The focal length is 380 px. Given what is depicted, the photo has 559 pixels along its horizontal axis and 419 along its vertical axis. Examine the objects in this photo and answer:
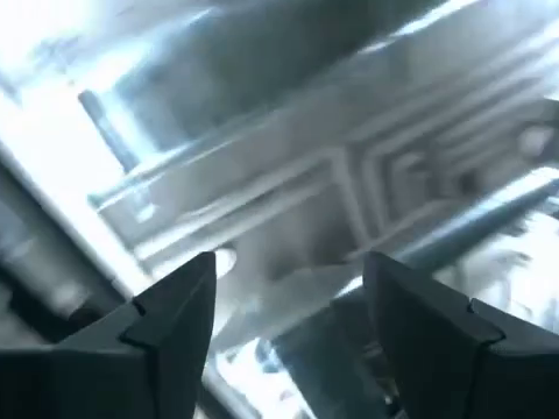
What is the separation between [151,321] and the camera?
6.7 cm

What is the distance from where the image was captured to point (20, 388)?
0.114ft

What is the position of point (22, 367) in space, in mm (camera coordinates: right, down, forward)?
(-24, 15, 34)

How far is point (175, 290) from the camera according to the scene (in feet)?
0.266

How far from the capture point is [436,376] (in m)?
0.072

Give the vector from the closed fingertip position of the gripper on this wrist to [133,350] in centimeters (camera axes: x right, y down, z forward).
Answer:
(-2.8, 0.3, -5.2)

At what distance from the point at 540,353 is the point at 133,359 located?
0.183 feet

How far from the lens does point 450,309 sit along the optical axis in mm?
71

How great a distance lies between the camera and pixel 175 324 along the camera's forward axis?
0.234ft

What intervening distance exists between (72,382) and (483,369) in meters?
0.057

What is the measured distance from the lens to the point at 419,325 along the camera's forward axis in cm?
7.6

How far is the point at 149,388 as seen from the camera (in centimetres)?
6.2

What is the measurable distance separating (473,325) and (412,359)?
2.0 centimetres

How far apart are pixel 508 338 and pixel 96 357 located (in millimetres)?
61

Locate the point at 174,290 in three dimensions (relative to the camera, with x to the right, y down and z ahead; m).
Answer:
(-0.023, 0.018, 0.081)

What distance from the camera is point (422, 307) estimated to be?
7.5 cm

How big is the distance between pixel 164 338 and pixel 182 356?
1.3 centimetres

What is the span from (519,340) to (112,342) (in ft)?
0.211

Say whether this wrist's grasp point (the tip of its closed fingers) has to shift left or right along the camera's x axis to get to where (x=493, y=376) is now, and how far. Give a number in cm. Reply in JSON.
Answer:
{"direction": "right", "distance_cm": 2.6}

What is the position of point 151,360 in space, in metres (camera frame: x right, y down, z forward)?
(-0.021, 0.025, 0.062)
